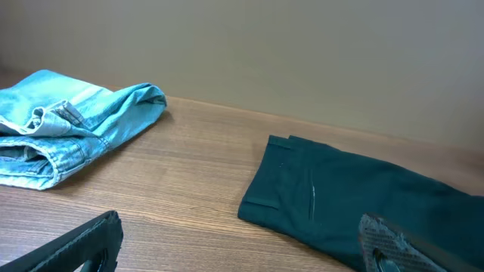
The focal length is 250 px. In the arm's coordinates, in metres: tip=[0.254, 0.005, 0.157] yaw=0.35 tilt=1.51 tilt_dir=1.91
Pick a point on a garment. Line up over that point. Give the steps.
Garment: pixel (68, 120)
Going straight down, the gripper lands: below the picture
Offset right in the picture ≈ -0.205 m
Offset up in the picture ≈ 0.212 m
Picture right, in the arm's axes = (cos(yaw), sin(yaw)) = (cos(0.35), sin(0.35)) = (0.939, 0.343)
Picture up, in the arm's axes = (-sin(yaw), cos(yaw)) = (-0.343, 0.939)
Move = offset right × picture right + offset up × picture up = -0.205 × (0.939, 0.343) + 0.212 × (-0.343, 0.939) = (-0.265, 0.129) m
Goal = tip + move = (0.254, 0.005) + (-0.265, 0.129) = (-0.011, 0.134) m
Distance to move = √((-0.265)² + 0.129²) = 0.295 m
Lined up already (within 0.02 m)? 0.295 ≥ 0.02, so no
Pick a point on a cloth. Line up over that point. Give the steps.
Cloth: pixel (320, 184)
Going straight down, the gripper lands: below the picture
Offset right in the picture ≈ 0.164 m
Offset up in the picture ≈ 0.249 m
Picture right, in the arm's axes = (cos(yaw), sin(yaw)) = (cos(0.35), sin(0.35)) = (0.939, 0.343)
Picture up, in the arm's axes = (-sin(yaw), cos(yaw)) = (-0.343, 0.939)
Move = offset right × picture right + offset up × picture up = 0.164 × (0.939, 0.343) + 0.249 × (-0.343, 0.939) = (0.069, 0.290) m
Goal = tip + move = (0.254, 0.005) + (0.069, 0.290) = (0.323, 0.295) m
Distance to move = √(0.069² + 0.290²) = 0.298 m
Lined up already (within 0.02 m)? 0.298 ≥ 0.02, so no
